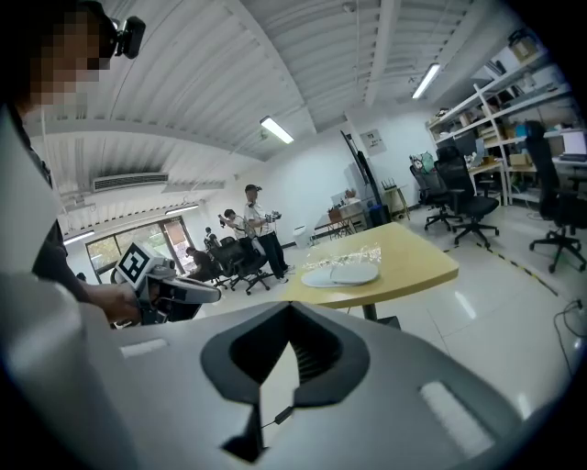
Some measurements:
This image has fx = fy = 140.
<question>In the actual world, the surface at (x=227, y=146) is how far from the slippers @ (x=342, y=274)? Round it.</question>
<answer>It's about 10 ft.</answer>
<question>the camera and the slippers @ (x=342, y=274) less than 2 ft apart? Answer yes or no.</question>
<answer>yes</answer>
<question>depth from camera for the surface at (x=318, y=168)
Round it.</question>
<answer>The depth is 11 ft.</answer>
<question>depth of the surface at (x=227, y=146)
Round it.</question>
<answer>8 ft, roughly.</answer>
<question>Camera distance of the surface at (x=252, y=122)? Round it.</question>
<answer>Depth: 7 ft.</answer>
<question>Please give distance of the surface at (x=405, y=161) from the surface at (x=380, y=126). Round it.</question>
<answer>About 3 ft, straight-line.</answer>
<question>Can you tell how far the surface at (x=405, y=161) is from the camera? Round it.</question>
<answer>I'd say 8 ft.</answer>
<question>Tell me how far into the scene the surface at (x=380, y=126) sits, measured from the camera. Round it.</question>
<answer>I'd estimate 8 ft.</answer>
